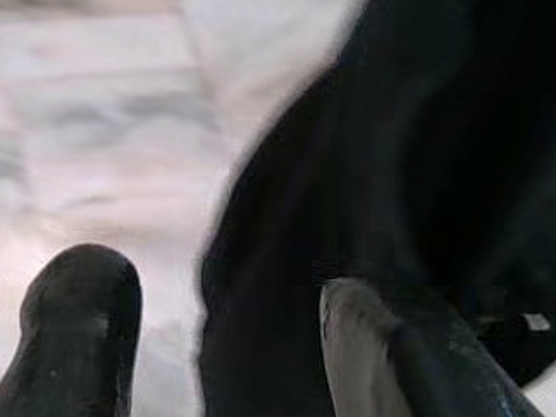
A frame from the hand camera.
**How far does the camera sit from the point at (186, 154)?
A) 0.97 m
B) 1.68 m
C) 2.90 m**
A) 0.97 m

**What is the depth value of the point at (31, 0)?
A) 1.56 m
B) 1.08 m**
B) 1.08 m

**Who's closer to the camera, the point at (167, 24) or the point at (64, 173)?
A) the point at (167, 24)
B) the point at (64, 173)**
B) the point at (64, 173)

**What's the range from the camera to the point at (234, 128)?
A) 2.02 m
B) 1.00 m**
B) 1.00 m

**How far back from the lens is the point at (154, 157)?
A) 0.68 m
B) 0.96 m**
B) 0.96 m

